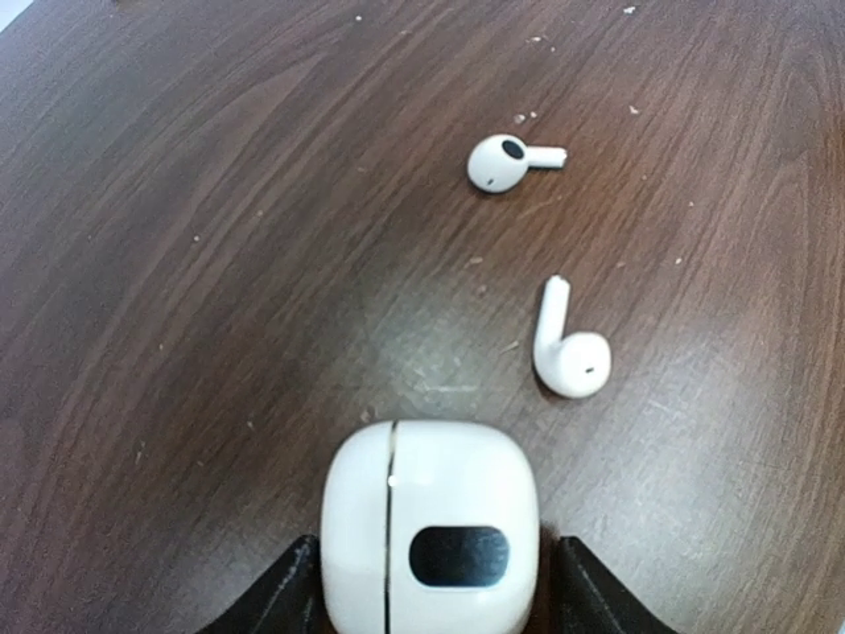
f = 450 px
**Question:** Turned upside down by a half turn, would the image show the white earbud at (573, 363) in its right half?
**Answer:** no

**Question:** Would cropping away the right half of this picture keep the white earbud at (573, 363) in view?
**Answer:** no

